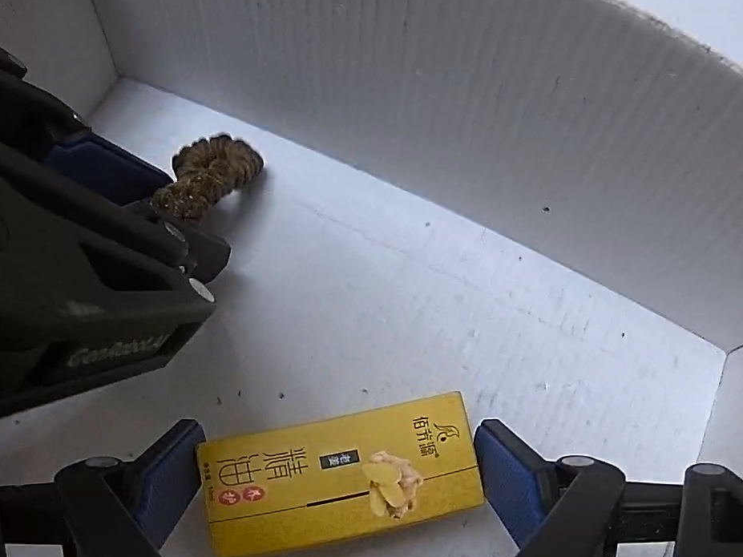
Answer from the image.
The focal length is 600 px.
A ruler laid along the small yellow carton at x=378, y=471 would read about 62 millimeters.
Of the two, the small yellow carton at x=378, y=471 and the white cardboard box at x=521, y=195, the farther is the white cardboard box.
